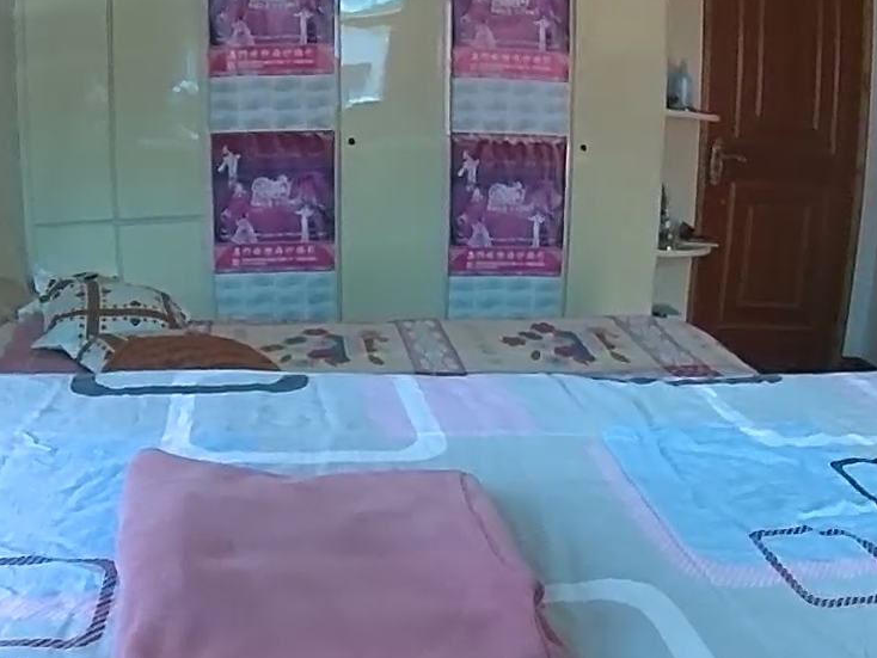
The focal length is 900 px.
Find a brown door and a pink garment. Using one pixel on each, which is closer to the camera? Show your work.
Brown door: pixel (777, 124), depth ≈ 320.9 cm
Pink garment: pixel (322, 596), depth ≈ 50.9 cm
Compare the depths: 50.9 < 320.9
Closer: pink garment
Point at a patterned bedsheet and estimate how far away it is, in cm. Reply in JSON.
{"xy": [753, 494], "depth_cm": 69.7}
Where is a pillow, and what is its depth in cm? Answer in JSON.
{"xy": [106, 315], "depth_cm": 197.8}
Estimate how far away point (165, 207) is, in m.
2.75
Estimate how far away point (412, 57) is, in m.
2.62
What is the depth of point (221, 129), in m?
2.67
